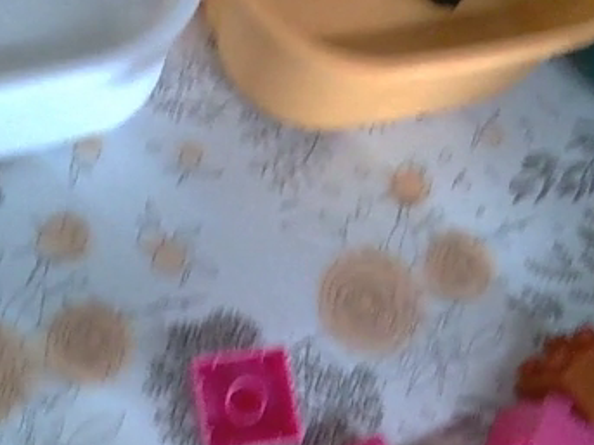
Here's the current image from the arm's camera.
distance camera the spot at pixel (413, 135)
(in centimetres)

approx. 29.3 centimetres

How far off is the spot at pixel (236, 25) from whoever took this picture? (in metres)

approx. 0.236 metres

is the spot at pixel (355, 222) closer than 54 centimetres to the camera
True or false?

true

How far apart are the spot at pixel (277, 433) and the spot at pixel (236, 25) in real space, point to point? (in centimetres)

approx. 13.8 centimetres

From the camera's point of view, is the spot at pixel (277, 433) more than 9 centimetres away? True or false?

true

